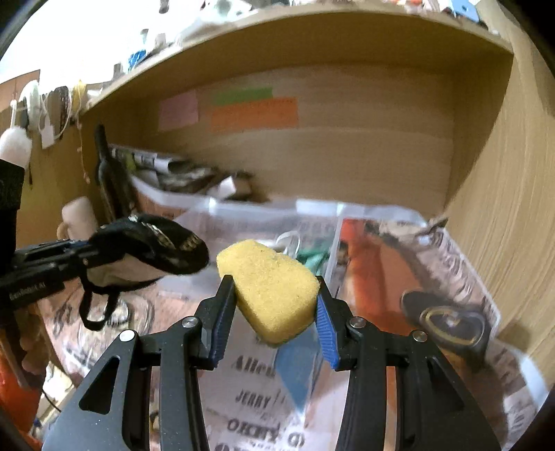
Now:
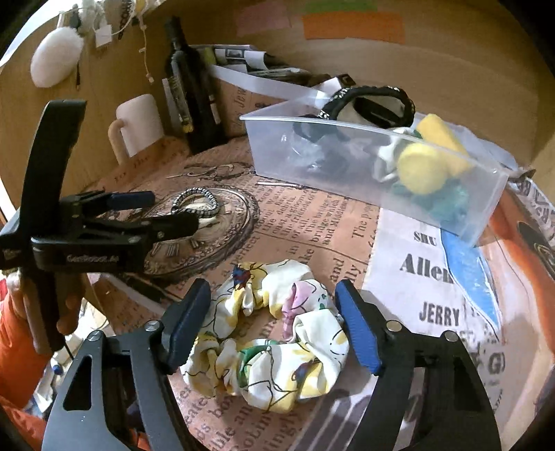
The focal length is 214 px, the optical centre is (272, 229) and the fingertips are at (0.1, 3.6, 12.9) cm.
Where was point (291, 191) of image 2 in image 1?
[177, 301]
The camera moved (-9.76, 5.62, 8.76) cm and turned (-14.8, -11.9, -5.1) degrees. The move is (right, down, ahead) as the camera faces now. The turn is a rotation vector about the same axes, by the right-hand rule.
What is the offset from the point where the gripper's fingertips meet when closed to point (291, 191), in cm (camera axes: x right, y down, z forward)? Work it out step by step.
In image 1: (177, 301)
Lens distortion: too large to triangulate
Estimated depth ≈ 21.6 cm
Right of the camera = (x - centre x) · depth / focal length = (291 - 272) · 21.6 / 214 = 1.9 cm
Down from the camera = (y - centre y) · depth / focal length = (191 - 229) · 21.6 / 214 = -3.8 cm
From the fingertips = (right, down, depth) - fingertips = (1.9, -3.8, 21.6) - (0.1, 3.6, 12.9) = (1.8, -7.4, 8.7) cm
If I closed now, would that point be between the fingertips? no
